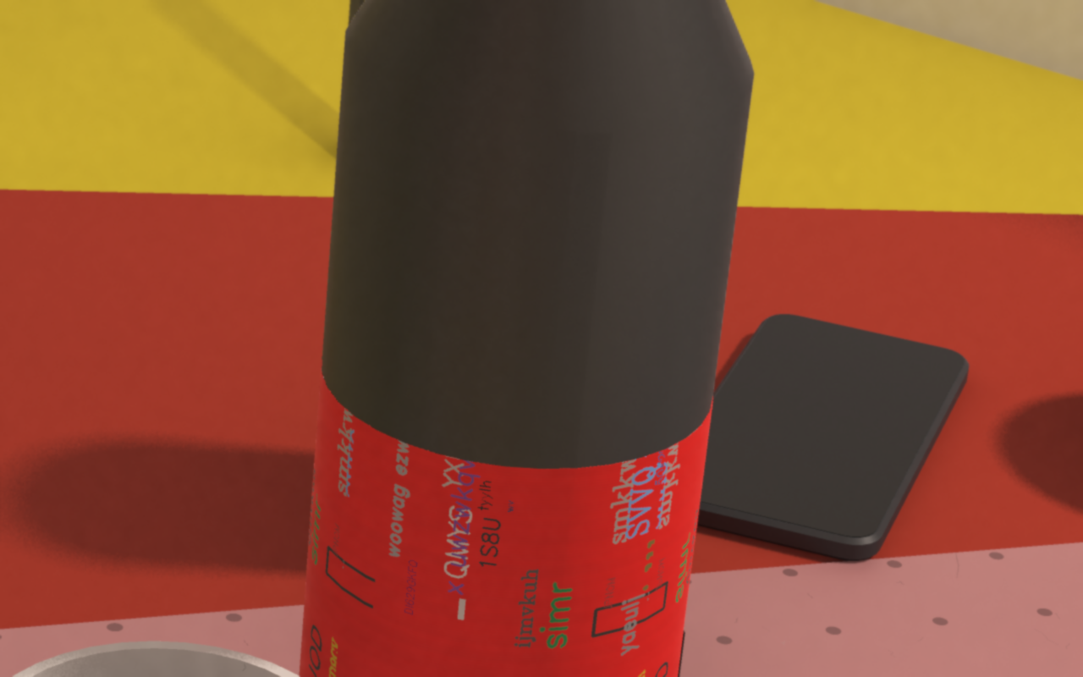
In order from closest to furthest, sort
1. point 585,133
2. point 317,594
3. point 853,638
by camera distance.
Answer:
point 585,133
point 317,594
point 853,638

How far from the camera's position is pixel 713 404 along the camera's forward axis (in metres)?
1.072

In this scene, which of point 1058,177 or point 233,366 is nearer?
point 233,366

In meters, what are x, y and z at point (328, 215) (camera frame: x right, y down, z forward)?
(-0.077, -0.045, 1.202)

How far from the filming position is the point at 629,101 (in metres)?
0.675

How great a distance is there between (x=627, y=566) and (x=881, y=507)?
12.06 inches

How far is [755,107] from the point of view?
12.866ft

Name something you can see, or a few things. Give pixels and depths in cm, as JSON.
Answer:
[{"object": "phone", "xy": [823, 434], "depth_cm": 106.1}]

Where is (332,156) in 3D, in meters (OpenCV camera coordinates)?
(-0.231, -0.201, 3.669)

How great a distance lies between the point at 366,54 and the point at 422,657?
134 mm

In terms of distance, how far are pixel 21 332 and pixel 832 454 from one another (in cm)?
26.9

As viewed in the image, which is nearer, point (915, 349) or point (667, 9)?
point (667, 9)

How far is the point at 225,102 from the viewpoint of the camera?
3.782m

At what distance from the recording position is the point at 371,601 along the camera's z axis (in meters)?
0.731

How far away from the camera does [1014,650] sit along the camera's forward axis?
964 millimetres

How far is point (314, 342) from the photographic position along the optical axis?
110.7 centimetres

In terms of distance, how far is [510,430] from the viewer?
0.701 m

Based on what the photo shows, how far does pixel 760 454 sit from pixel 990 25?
318.0 centimetres
